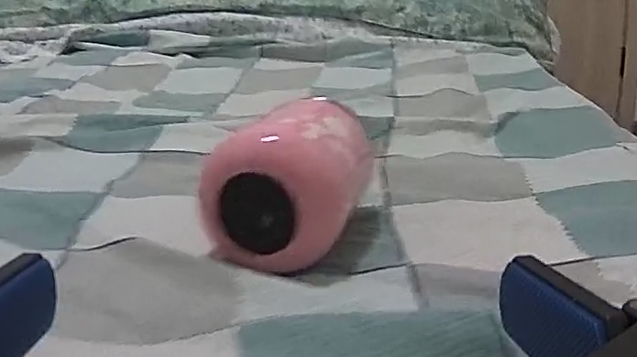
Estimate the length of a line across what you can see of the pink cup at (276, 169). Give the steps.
True size ~ 8.2 cm
Edges: (251, 122), (325, 256)
Apparent size = sqrt((325 - 251)**2 + (256 - 122)**2) = 153 px
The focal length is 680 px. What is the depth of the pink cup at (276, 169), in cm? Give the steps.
Distance from the camera = focal length * true size / apparent size = 680 * 8.2 / 153 = 36.4 cm
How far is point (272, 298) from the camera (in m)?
0.307
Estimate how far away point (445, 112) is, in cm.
65.6
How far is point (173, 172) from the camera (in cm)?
51.9
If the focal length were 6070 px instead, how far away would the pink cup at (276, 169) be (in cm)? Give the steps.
Distance from the camera = focal length * true size / apparent size = 6070 * 8.2 / 153 = 325.3 cm
